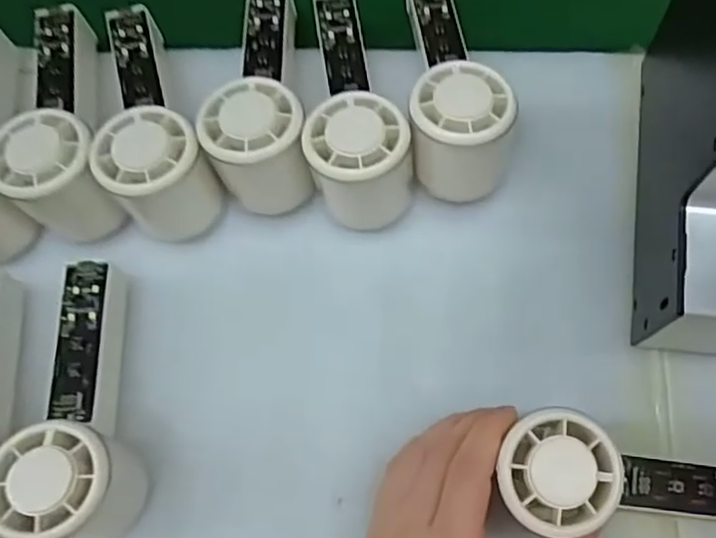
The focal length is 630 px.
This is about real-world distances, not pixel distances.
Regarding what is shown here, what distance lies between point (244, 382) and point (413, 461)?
0.375ft

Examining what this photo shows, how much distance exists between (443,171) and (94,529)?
270mm

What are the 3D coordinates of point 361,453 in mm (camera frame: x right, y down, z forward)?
(2, 104, 351)

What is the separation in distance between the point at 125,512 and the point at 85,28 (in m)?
0.303

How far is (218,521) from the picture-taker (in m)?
0.345

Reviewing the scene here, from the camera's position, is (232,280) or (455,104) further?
(232,280)

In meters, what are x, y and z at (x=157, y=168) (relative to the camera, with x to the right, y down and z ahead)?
(-0.104, -0.052, 0.355)

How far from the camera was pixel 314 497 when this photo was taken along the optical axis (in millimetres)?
342

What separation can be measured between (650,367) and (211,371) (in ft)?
0.807

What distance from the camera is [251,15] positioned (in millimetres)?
417

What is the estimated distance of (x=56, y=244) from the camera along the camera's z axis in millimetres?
416

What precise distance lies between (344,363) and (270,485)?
3.09 inches

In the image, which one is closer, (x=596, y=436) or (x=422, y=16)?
(x=596, y=436)

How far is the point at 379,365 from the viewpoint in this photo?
1.204 ft

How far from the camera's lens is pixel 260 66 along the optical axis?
1.276 ft

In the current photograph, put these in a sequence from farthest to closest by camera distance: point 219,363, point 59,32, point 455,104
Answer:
1. point 59,32
2. point 219,363
3. point 455,104

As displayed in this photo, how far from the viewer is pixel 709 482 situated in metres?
0.274

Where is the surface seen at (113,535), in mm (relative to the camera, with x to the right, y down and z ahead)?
(-128, 142, 344)

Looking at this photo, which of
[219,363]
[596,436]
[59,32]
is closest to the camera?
[596,436]

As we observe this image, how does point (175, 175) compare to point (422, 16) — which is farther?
point (422, 16)

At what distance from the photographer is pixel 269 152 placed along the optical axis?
0.346 meters

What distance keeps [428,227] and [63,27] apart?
262mm

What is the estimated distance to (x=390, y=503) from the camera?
0.946 feet
